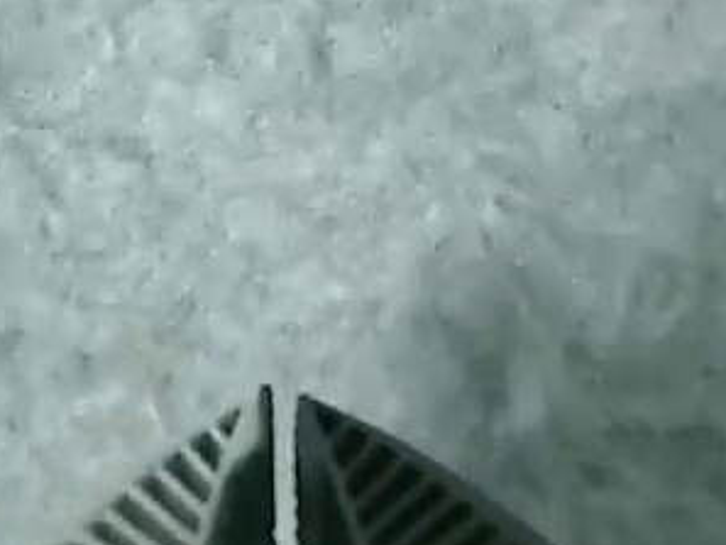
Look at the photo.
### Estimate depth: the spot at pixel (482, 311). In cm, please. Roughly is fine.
17 centimeters

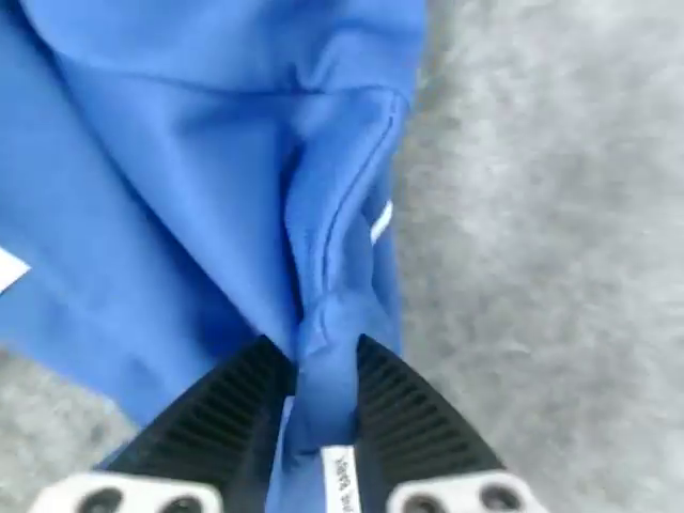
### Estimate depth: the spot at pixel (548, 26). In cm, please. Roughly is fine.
15 centimeters

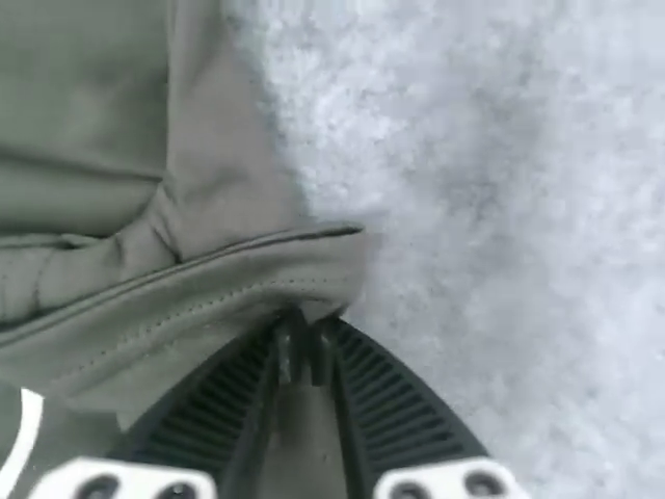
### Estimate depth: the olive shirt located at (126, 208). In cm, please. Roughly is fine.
12 centimeters

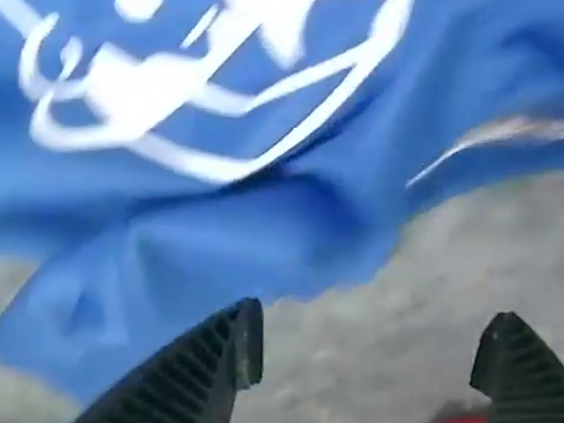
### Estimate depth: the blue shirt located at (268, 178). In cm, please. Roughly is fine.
19 centimeters

